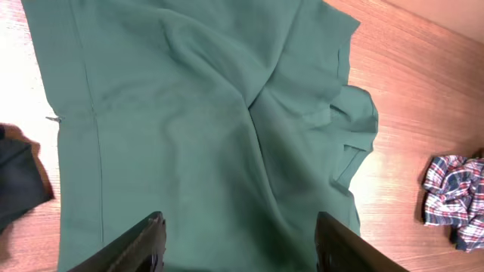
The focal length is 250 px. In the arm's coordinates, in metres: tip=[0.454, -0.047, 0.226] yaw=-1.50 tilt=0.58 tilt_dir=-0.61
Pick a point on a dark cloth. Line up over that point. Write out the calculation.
Dark cloth: pixel (24, 193)
Spot straight below the gripper: (170, 159)
Gap right in the picture ~ -0.142 m
Gap up in the picture ~ -0.027 m
Picture right, in the arm's axes = (cos(yaw), sin(yaw)) = (cos(-1.50), sin(-1.50)) = (0.071, -0.997)
Picture up, in the arm's axes = (-sin(yaw), cos(yaw)) = (0.997, 0.071)
Move = gap right * picture right + gap up * picture up = -0.142 * (0.071, -0.997) + (-0.027) * (0.997, 0.071) = (-0.037, 0.140) m
Goal = tip + move = (0.454, -0.047) + (-0.037, 0.140) = (0.417, 0.093) m
Length of the move = sqrt((-0.037)**2 + 0.140**2) = 0.145 m
Lined up before moving (within 0.02 m)? 0.145 >= 0.02, so no
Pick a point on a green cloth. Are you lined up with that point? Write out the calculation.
Green cloth: pixel (217, 131)
Spot straight below the gripper: (170, 159)
Gap right in the picture ~ 0.062 m
Gap up in the picture ~ 0.036 m
Picture right, in the arm's axes = (cos(yaw), sin(yaw)) = (cos(-1.50), sin(-1.50)) = (0.071, -0.997)
Picture up, in the arm's axes = (-sin(yaw), cos(yaw)) = (0.997, 0.071)
Move = gap right * picture right + gap up * picture up = 0.062 * (0.071, -0.997) + 0.036 * (0.997, 0.071) = (0.040, -0.059) m
Goal = tip + move = (0.454, -0.047) + (0.040, -0.059) = (0.494, -0.106) m
Length of the move = sqrt(0.040**2 + (-0.059)**2) = 0.071 m
Lined up (within 0.02 m)? 0.071 >= 0.02, so no
